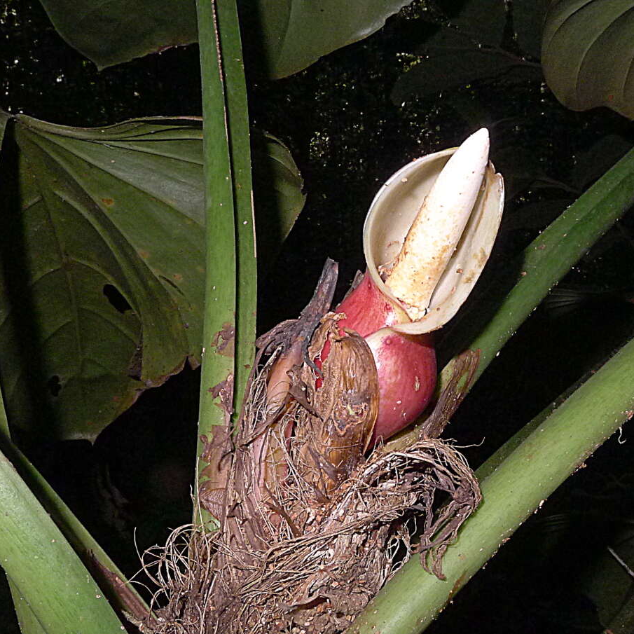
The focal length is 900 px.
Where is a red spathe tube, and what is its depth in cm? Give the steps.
Pixel: (393, 357)
Edges: (365, 278), (412, 422)
Apparent span = sqrt((412 - 365)^2 + (422 - 278)^2) = 151 px
Actual span ≈ 7.2 cm
Distance = focal length * actual span / apparent span = 900 * 7.2 / 151 = 42.9 cm
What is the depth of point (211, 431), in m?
0.439
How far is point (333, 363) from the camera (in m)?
0.404
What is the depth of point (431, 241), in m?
0.436
